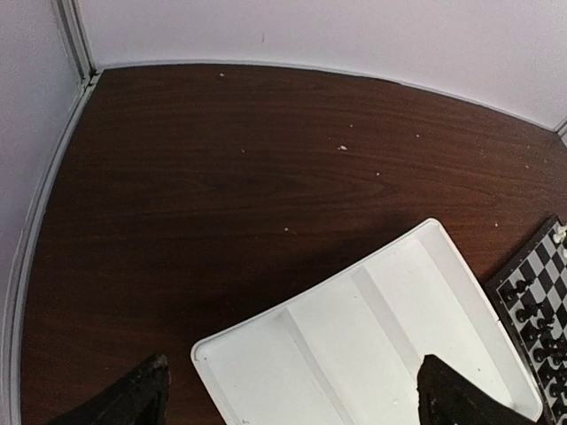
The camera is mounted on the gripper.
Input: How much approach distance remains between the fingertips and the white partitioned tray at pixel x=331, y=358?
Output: 11.0 cm
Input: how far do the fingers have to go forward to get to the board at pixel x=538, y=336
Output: 12.7 cm
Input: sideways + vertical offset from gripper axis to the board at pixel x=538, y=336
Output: Right: 31.3 cm, then down: 15.9 cm
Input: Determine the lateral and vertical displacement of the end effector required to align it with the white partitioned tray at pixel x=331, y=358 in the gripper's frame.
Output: Right: 3.4 cm, then down: 12.5 cm
